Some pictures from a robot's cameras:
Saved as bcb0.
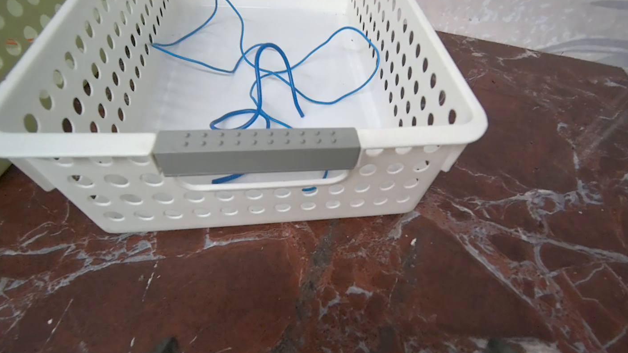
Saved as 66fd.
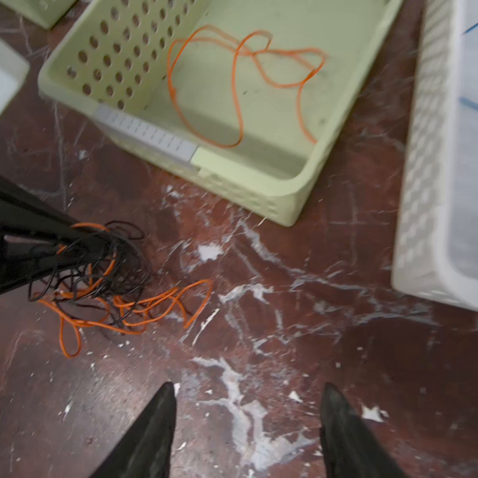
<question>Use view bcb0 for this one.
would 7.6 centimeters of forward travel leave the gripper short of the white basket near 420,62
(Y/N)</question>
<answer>Y.</answer>
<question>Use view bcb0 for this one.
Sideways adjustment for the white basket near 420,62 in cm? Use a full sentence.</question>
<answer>The side-to-side move that centers the gripper on the white basket near 420,62 is 6.2 centimeters to the right.</answer>
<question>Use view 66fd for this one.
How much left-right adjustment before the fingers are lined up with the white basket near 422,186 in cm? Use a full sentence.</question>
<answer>Centering the tool tip on the white basket near 422,186 calls for a sideways translation of 10.8 centimeters to the right.</answer>
